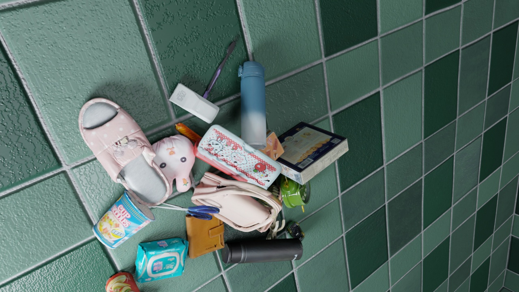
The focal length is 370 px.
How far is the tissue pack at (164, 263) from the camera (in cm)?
95.5
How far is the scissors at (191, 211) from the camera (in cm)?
92.5
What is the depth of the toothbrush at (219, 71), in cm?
92.1
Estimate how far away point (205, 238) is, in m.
1.010
